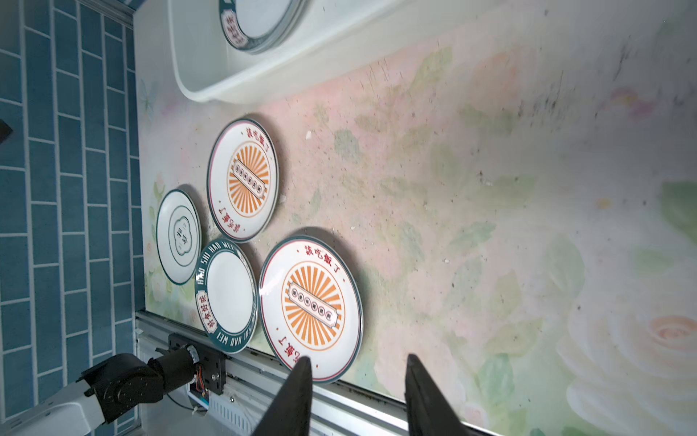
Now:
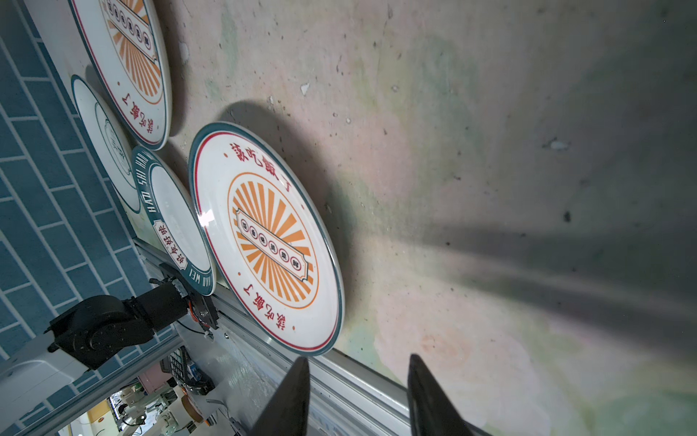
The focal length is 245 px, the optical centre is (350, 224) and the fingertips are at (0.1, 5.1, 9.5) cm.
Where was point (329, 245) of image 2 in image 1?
[359, 299]
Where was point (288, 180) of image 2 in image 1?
[339, 266]
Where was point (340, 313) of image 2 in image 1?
[357, 346]
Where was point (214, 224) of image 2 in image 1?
[268, 292]
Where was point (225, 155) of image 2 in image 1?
[297, 251]
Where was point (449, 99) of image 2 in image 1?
[412, 242]
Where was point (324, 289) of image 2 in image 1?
[348, 330]
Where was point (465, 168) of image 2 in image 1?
[419, 266]
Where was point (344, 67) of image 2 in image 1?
[373, 224]
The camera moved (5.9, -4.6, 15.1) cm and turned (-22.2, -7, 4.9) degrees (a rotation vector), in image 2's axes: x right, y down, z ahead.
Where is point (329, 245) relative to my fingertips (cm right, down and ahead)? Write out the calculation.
Match in image 1: (359, 299)
Lens distortion: small
Corrected for the turn = (359, 299) rotated by (22.2, 7, -4.9) degrees = (391, 200)
Parallax in x = 391 - 329 = 62 px
Pixels from centre = 391 - 350 = 41 px
Depth = (focal length * move right - pixels from centre * move ahead) / parallax = (245 * 5.9 - 41 * 15.1) / 62 = (1445.5 - 619.1) / 62 = 826.4 / 62 = 13.3 cm
Right of the camera = (x - centre x) * depth / focal length = (329 - 350) * 13.3 / 245 = -1.1 cm
Down from the camera = (y - centre y) * depth / focal length = (245 - 224) * 13.3 / 245 = 1.1 cm
Offset = (right, down, depth) - fingertips = (-1.1, 1.1, 13.3) - (0.1, 5.1, 9.5) = (-1.2, -4.0, 3.8) cm
Would the fingertips close on that exact spot? no
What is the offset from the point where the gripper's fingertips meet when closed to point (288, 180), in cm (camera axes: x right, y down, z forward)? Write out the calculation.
Match in image 1: (339, 266)
Lens distortion: small
Corrected for the turn = (339, 266) rotated by (22.2, 7, -4.9) degrees = (369, 169)
Parallax in x = 369 - 288 = 81 px
Pixels from centre = 369 - 350 = 19 px
Depth = (focal length * move right - pixels from centre * move ahead) / parallax = (245 * 5.9 - 19 * 15.1) / 81 = (1445.5 - 286.9) / 81 = 1158.6 / 81 = 14.3 cm
Right of the camera ≈ -3.6 cm
Down from the camera ≈ -2.4 cm
Offset = (right, down, depth) - fingertips = (-3.6, -2.4, 14.3) - (0.1, 5.1, 9.5) = (-3.7, -7.5, 4.8) cm
Would the fingertips close on that exact spot? no
